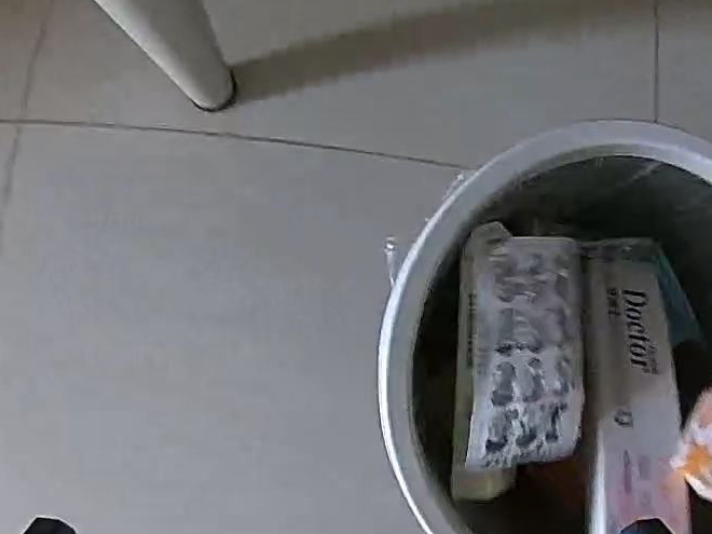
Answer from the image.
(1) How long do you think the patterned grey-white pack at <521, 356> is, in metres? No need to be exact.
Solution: roughly 0.11 m
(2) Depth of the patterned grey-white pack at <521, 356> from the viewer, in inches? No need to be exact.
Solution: roughly 13 in
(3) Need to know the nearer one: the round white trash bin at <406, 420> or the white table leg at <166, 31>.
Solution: the round white trash bin
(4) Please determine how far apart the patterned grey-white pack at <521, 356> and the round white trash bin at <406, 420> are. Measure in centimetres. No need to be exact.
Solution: roughly 7 cm
